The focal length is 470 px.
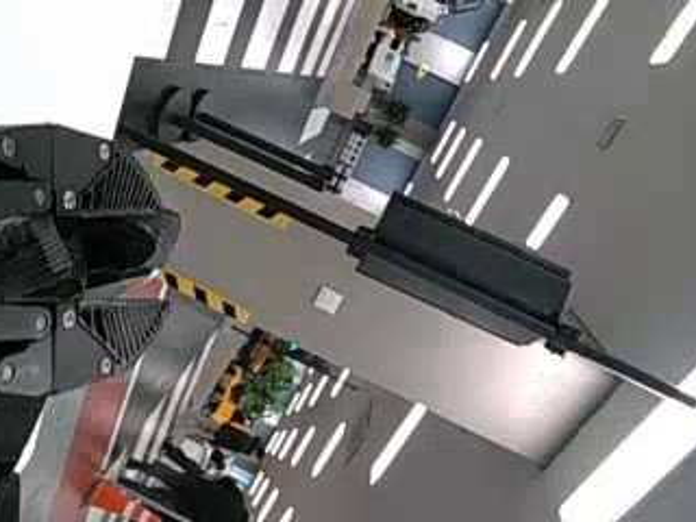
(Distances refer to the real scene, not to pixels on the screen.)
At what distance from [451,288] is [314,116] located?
526.0 cm

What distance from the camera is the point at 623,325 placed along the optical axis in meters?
2.707

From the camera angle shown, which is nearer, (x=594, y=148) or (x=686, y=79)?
(x=686, y=79)

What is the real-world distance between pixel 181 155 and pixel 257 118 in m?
2.350

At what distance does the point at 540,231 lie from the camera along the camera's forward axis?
168.30 inches

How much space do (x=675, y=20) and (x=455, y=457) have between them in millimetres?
3703

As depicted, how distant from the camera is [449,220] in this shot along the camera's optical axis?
169.7 cm

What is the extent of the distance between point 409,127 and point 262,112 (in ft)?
28.487

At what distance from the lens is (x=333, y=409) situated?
8672 millimetres

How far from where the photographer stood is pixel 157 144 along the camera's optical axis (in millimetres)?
1616

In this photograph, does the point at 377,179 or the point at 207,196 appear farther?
the point at 377,179

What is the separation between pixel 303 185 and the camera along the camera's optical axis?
2.564 m

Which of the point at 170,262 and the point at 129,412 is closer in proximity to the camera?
the point at 170,262

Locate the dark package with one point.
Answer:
(11, 262)

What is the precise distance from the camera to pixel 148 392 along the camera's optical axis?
452.8 cm

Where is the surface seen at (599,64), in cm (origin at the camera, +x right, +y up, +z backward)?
(243.3, 192.3, -474.9)

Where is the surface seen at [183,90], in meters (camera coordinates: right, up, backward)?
(-0.807, 0.840, -2.240)

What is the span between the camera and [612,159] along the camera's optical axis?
3669 millimetres
